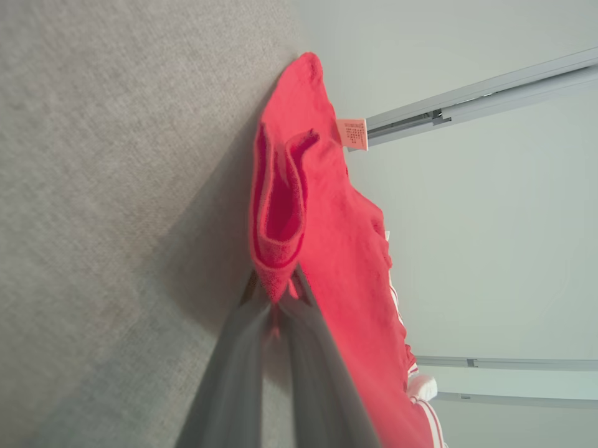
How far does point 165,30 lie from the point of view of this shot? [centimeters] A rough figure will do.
About 12 cm.
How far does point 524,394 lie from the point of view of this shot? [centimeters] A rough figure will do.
About 105 cm.
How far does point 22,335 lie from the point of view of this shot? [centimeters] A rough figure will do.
About 7 cm.
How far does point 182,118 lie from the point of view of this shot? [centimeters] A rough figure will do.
About 12 cm.
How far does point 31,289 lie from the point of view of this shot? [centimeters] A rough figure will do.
About 7 cm.
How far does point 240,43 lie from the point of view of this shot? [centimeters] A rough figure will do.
About 17 cm.
